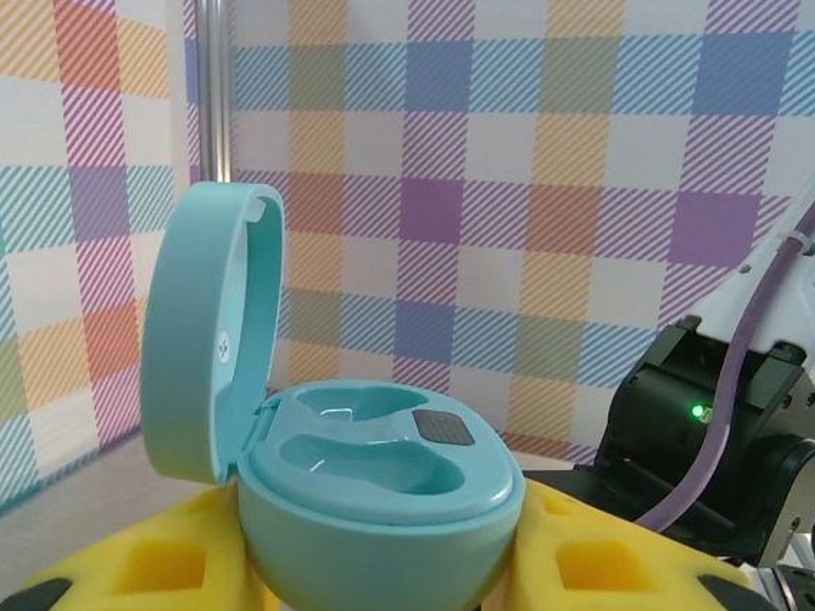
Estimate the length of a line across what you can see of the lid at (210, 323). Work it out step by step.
Physical size ≈ 3.8 cm
Opposite edges: (192, 479), (227, 185)
Apparent size = √((227 − 192)² + (479 − 185)²) = 296 px
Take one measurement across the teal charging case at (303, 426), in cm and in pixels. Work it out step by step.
Physical size ≈ 5.5 cm
Opposite edges: (155, 265), (470, 608)
Apparent size = √((470 − 155)² + (608 − 265)²) = 466 px
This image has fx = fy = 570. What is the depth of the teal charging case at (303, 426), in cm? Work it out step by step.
Distance from the camera = focal length × physical size ÷ apparent size = 570 × 5.5 ÷ 466 = 6.7 cm
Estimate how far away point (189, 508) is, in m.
0.075
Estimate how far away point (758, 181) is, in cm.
65.0
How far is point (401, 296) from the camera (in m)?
0.830
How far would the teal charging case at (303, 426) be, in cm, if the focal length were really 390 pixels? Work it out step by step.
Distance from the camera = focal length × physical size ÷ apparent size = 390 × 5.5 ÷ 466 = 4.6 cm
